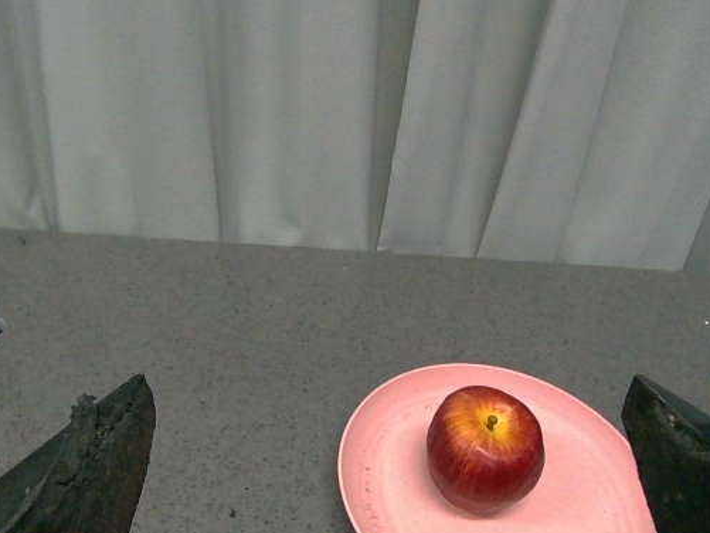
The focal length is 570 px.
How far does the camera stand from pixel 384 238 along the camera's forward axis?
714 mm

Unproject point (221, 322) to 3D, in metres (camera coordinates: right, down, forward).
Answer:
(-0.136, 0.057, 0.572)

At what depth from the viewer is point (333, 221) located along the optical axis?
0.71 m

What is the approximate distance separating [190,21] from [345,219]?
27.6 cm

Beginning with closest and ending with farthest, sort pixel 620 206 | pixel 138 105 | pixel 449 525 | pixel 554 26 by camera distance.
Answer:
pixel 449 525, pixel 554 26, pixel 138 105, pixel 620 206

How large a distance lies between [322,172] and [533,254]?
0.28 metres

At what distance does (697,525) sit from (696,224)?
2.409 feet

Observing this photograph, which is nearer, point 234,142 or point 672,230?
point 234,142

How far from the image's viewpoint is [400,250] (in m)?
0.72

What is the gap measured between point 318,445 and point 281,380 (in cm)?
8.3

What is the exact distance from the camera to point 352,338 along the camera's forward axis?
1.856ft

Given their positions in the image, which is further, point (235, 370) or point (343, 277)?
point (343, 277)

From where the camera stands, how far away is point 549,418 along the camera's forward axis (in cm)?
46.9

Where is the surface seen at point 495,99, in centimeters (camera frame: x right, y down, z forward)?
(15.2, -18.1, 63.0)

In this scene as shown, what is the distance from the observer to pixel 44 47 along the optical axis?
0.60 m

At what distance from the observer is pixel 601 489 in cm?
41.6

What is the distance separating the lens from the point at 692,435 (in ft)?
0.27

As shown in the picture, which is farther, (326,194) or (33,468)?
(326,194)

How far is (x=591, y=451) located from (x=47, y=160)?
2.186 ft

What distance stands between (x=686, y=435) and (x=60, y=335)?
568 mm

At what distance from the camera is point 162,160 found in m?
0.66

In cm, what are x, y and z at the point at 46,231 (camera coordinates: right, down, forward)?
(-39.6, -4.5, 70.8)

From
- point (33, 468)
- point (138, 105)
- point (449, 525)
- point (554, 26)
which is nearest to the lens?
point (33, 468)
